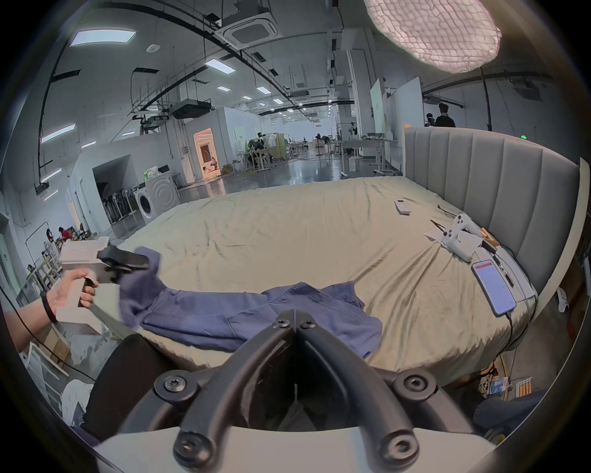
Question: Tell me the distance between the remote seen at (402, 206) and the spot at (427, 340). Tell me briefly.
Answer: Best guess: 0.55 m.

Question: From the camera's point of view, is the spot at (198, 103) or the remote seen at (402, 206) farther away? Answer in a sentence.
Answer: It would be the spot at (198, 103).

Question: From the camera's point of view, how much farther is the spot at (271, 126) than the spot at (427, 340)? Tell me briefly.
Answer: About 6.11 m further away.

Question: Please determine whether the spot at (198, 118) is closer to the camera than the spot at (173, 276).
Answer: No.

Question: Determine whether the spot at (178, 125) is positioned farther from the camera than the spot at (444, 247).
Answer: Yes.

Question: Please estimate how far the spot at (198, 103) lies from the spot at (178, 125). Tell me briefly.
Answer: 1.48 m

